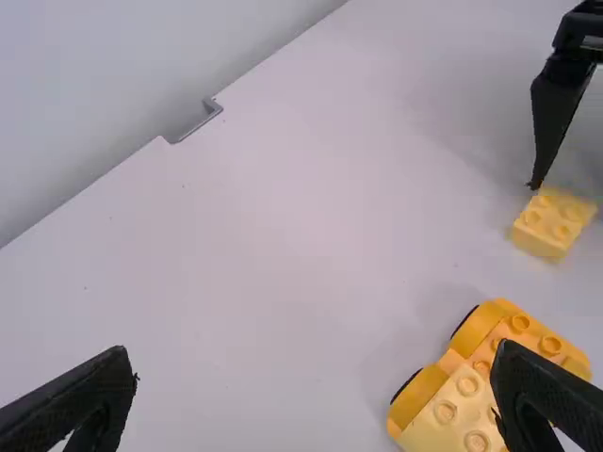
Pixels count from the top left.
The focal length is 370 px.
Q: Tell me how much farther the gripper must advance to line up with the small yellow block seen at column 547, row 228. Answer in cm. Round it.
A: about 13 cm
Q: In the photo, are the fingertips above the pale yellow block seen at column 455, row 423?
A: yes
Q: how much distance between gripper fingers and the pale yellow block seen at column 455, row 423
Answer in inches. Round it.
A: about 4 in
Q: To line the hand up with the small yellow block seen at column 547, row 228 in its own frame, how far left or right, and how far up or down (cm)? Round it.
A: right 14 cm and down 2 cm
